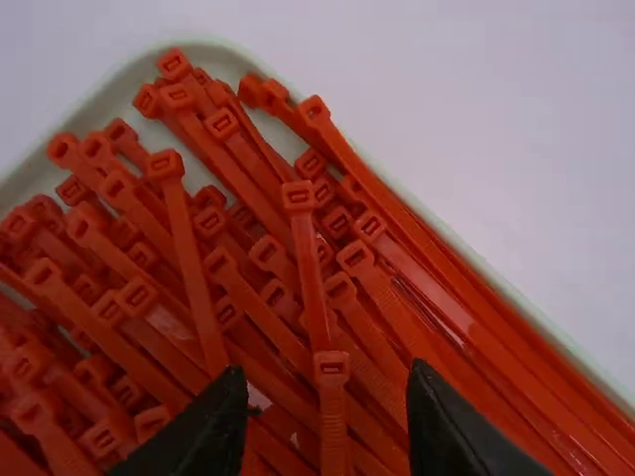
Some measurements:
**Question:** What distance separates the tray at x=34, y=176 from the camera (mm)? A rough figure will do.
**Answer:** 122 millimeters

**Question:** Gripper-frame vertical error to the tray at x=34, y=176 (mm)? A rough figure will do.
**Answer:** 38 millimeters up

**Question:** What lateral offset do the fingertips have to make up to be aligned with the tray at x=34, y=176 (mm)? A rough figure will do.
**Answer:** 93 millimeters left

